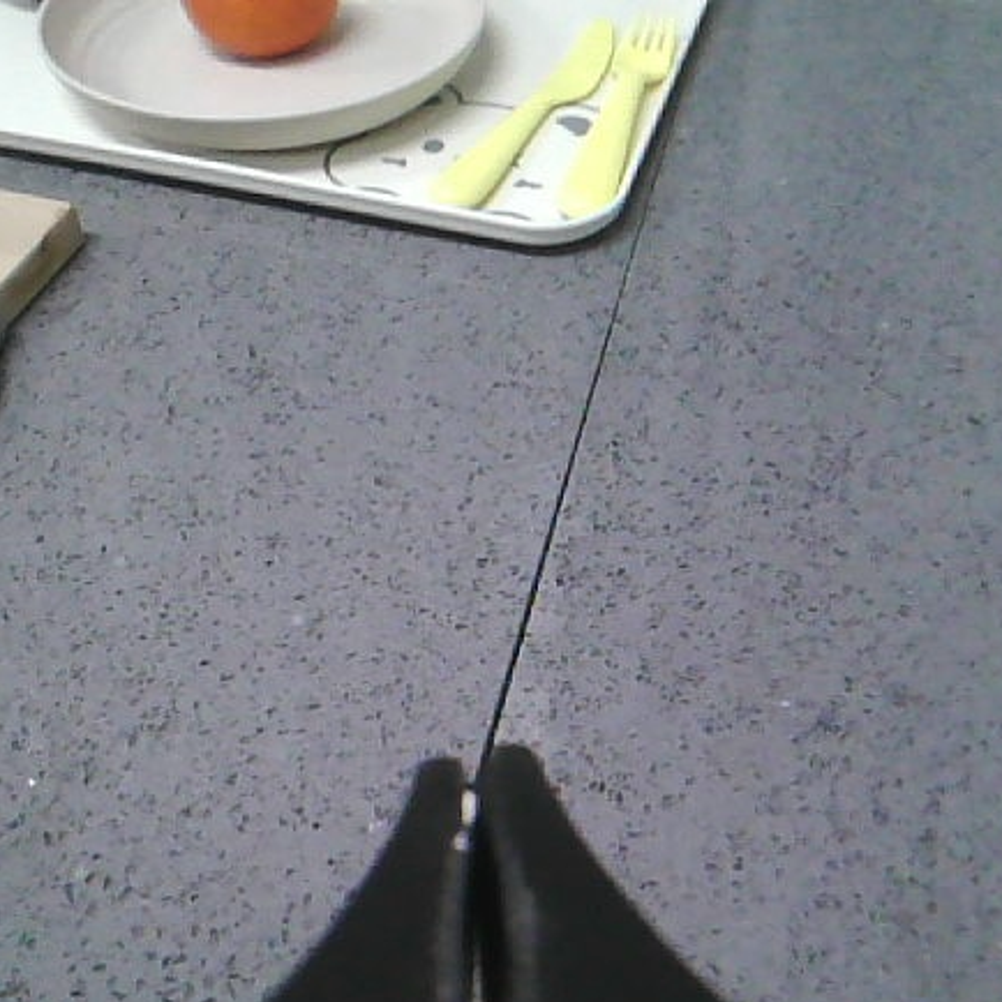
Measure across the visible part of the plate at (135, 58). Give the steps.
True size ~ 17.0 cm
Opposite edges: (56, 75), (451, 75)
Size in the image = 451 - 56 = 395 px
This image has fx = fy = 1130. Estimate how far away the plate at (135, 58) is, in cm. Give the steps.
Distance from the camera = focal length * true size / size in the image = 1130 * 17.0 / 395 = 48.6 cm
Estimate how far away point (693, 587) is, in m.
0.331
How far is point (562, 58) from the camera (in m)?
0.526
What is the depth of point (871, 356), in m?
0.396
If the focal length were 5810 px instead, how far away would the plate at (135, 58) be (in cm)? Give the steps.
Distance from the camera = focal length * true size / size in the image = 5810 * 17.0 / 395 = 250.1 cm
